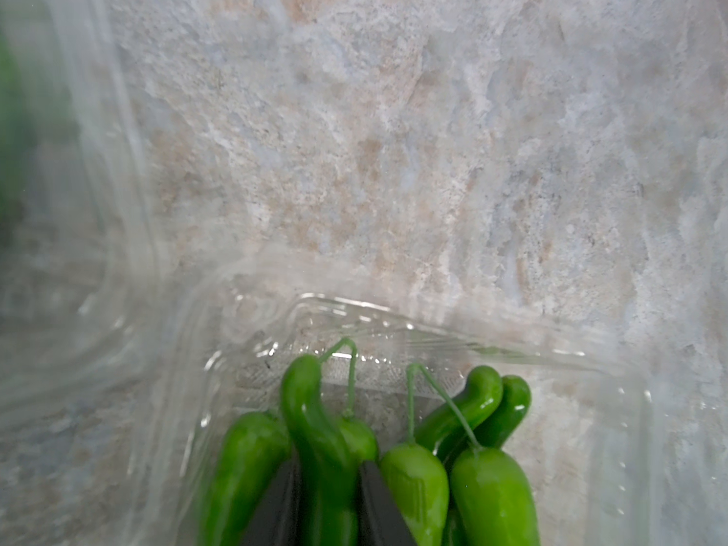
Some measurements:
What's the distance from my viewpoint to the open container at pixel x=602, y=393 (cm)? 17 centimeters
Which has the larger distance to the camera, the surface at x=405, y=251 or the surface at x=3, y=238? The surface at x=405, y=251
